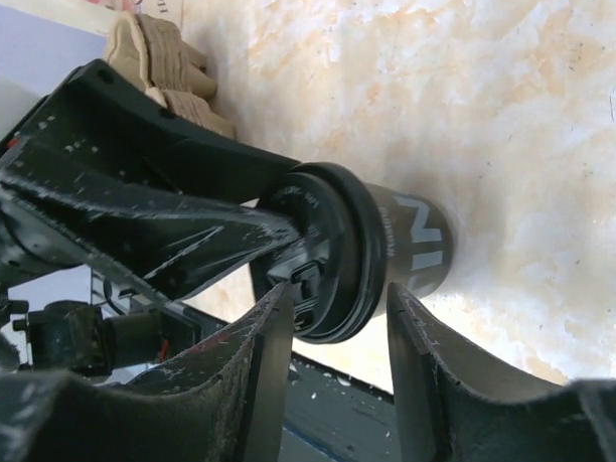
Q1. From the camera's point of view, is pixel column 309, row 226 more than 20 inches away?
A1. nope

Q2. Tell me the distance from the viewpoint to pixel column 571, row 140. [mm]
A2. 206

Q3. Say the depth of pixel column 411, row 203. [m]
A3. 0.222

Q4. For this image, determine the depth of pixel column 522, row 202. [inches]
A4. 8.9

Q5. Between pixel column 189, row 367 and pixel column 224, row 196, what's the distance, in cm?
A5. 18.6

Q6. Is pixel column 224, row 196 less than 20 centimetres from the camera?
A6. nope

